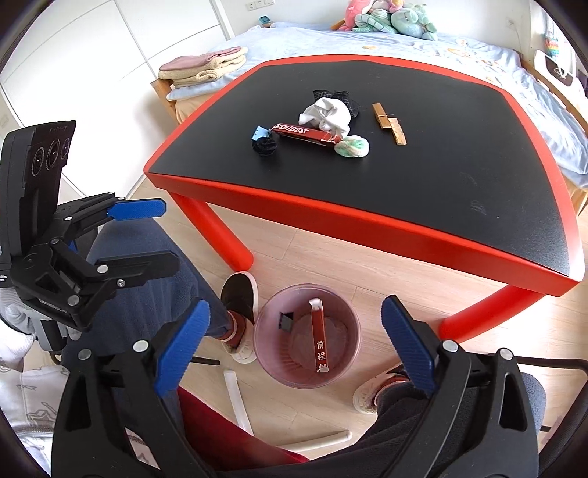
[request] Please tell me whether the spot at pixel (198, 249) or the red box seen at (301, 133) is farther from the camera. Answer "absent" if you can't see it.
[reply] the spot at pixel (198, 249)
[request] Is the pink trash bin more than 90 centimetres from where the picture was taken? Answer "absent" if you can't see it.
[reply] nope
